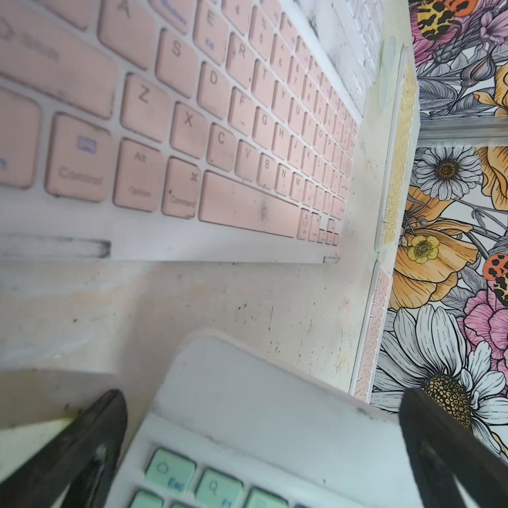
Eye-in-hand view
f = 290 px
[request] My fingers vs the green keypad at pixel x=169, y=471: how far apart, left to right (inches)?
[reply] 1.2 in left, more or less.
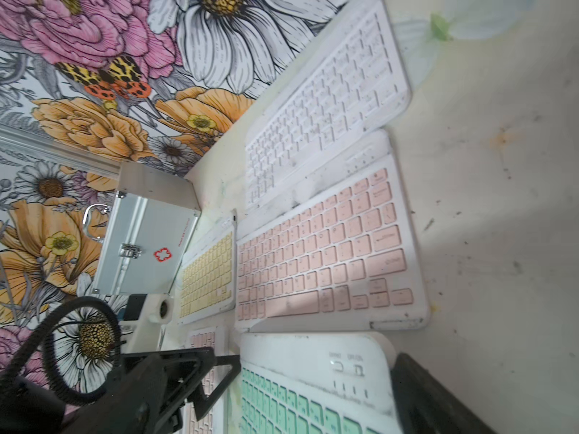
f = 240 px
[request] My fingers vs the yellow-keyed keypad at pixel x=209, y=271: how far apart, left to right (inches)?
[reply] 4.9 in left, more or less.
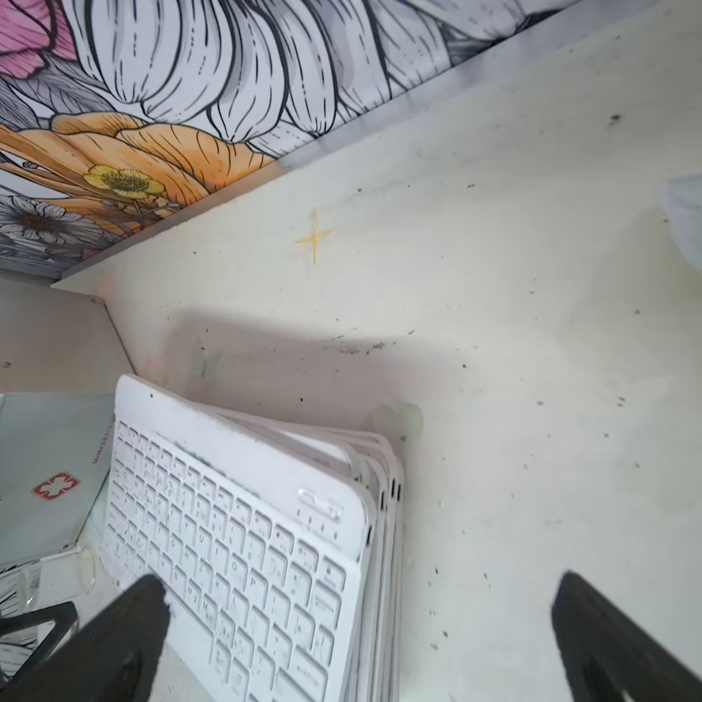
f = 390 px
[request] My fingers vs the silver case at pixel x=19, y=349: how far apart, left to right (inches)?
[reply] 11.7 in left, more or less.
